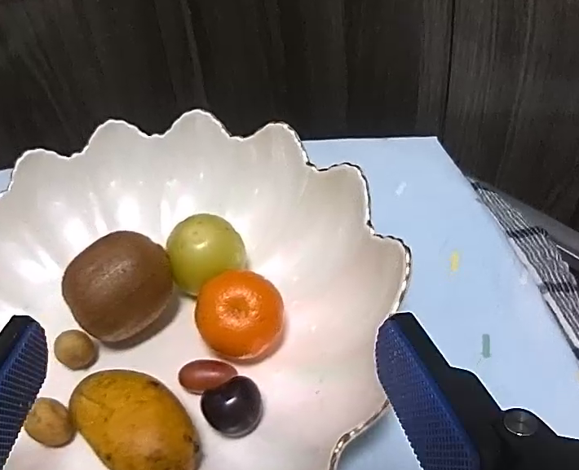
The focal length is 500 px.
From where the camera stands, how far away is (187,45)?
0.646 meters

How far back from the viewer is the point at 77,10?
50.9 cm

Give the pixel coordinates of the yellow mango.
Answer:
(134, 429)

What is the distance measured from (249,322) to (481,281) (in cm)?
14.8

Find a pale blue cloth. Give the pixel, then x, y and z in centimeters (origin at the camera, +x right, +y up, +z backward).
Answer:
[473,274], at (11.7, -2.7, -30.4)

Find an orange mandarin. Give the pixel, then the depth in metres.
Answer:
(238, 313), 0.254 metres

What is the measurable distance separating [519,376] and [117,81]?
56.3 centimetres

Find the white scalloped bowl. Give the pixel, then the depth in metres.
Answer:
[122, 177], 0.336 metres

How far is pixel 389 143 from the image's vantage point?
0.411 m

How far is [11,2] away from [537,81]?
0.523 m

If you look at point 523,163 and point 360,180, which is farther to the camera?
point 523,163

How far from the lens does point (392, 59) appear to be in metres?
0.433

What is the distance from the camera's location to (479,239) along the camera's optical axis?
0.322 meters

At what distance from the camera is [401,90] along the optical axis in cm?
44.8

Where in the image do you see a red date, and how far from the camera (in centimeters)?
(205,376), 24.9 centimeters

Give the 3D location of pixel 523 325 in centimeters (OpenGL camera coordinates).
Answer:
(13.8, -5.5, -27.1)

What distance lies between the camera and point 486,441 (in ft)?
0.253

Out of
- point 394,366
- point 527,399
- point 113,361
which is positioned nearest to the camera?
point 394,366

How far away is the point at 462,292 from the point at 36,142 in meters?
0.513

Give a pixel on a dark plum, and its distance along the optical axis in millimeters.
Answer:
[232,405], 229 millimeters

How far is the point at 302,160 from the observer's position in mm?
304

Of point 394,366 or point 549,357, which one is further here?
point 549,357

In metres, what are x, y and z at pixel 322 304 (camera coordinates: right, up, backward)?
(0.019, -0.039, -0.281)
